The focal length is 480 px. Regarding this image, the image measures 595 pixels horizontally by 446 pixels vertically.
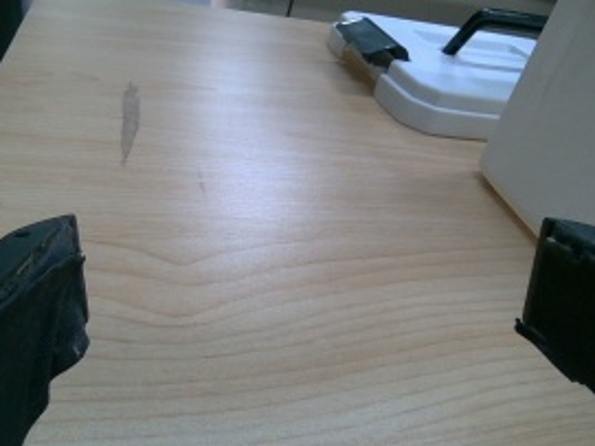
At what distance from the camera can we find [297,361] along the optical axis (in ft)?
0.487

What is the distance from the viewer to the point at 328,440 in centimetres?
13.0

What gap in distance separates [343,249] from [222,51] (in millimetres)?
224

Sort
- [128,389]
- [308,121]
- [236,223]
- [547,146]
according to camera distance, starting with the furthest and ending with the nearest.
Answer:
[308,121]
[547,146]
[236,223]
[128,389]

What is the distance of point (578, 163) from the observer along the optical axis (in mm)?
224

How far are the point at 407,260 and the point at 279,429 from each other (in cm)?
10.0

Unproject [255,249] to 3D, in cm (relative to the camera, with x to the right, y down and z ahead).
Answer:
(-1.7, 1.0, 18.6)

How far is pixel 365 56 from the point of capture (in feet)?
1.128

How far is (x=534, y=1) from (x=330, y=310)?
1.245m

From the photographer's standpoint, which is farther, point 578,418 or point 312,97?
point 312,97

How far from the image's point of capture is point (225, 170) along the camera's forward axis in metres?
0.226

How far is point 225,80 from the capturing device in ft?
1.032

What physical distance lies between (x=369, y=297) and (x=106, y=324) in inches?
3.69

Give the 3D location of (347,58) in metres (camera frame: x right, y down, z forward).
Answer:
(0.041, -0.135, 0.398)

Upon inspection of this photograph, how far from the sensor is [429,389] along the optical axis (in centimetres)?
15.3

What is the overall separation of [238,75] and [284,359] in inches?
9.06

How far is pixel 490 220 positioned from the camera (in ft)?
0.817

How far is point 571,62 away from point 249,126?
159 mm

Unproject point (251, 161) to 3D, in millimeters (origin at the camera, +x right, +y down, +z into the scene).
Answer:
(-24, -31, 239)

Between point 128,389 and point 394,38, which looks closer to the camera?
point 128,389

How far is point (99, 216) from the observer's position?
178 mm

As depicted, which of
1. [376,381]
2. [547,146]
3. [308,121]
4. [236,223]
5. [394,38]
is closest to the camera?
[376,381]
